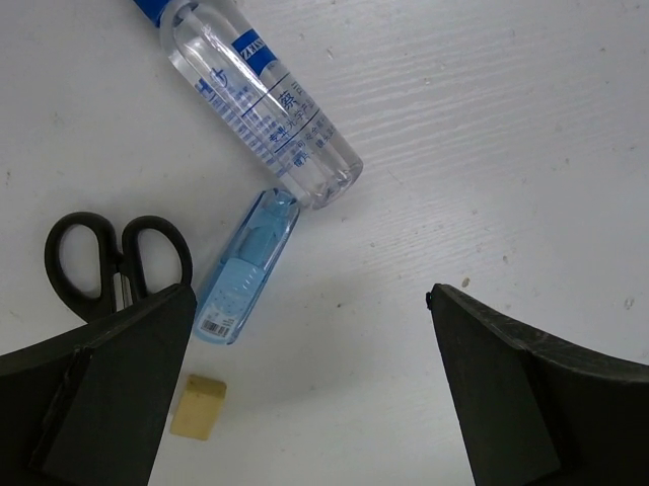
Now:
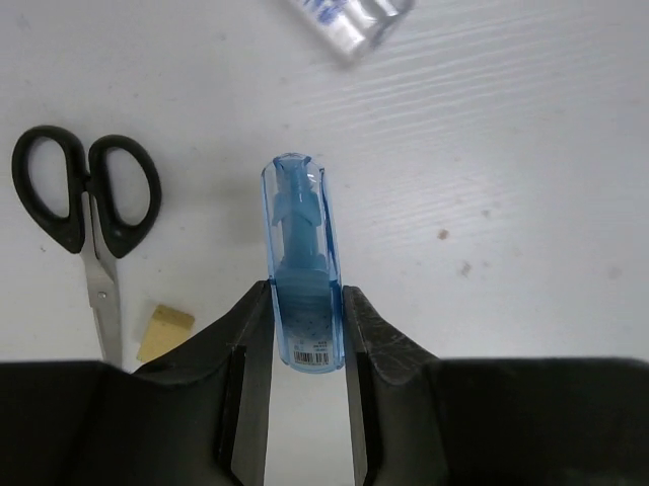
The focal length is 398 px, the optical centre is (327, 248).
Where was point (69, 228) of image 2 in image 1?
[101, 307]
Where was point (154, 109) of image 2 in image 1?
[184, 189]
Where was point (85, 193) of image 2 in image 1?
[117, 274]
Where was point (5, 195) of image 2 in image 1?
[35, 282]
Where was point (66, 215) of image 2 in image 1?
[98, 295]
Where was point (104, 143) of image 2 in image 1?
[137, 224]
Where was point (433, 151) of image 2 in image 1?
[452, 206]
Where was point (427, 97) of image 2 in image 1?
[444, 158]
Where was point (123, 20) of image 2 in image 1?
[154, 110]
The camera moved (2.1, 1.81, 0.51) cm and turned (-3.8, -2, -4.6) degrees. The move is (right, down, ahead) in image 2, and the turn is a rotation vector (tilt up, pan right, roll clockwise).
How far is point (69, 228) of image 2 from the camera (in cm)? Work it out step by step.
In image 1: (101, 307)
Lens distortion: small
With the camera's turn undone = (101, 307) rotated by (3.8, 2, 4.6) degrees = (117, 262)
Parallax in x = 117 − 69 = 48 px
Pixels from centre = 117 − 327 = -210 px
Depth = (focal length × move right − pixels from centre × move ahead) ÷ parallax = (398 × 2.1 − (-210) × 0.51) ÷ 48 = (835.8 − (-107.1)) ÷ 48 = 942.9 ÷ 48 = 19.6 cm
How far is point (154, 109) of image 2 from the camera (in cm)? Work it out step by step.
In image 1: (184, 189)
Lens distortion: small
With the camera's turn undone = (184, 189) rotated by (3.8, 2, 4.6) degrees = (204, 152)
Parallax in x = 204 − 154 = 50 px
Pixels from centre = 204 − 327 = -123 px
Depth = (focal length × move right − pixels from centre × move ahead) ÷ parallax = (398 × 2.1 − (-123) × 0.51) ÷ 50 = (835.8 − (-62.73)) ÷ 50 = 898.53 ÷ 50 = 18.0 cm
